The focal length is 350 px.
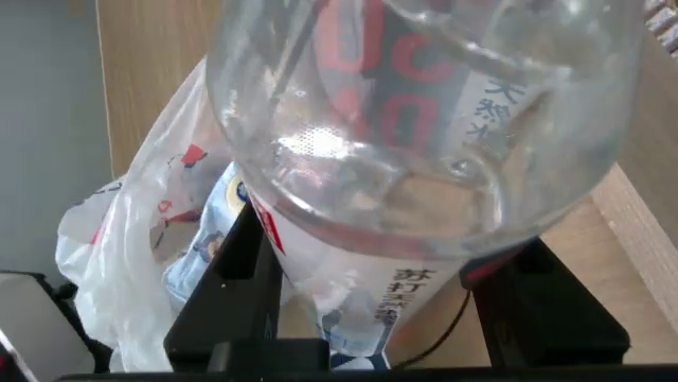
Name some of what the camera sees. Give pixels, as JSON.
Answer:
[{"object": "water bottle", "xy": [424, 138]}, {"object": "shopping bag", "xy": [138, 244]}]

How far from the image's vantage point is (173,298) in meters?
0.252

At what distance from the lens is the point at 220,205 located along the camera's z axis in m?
0.287

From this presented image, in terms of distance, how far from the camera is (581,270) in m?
0.335
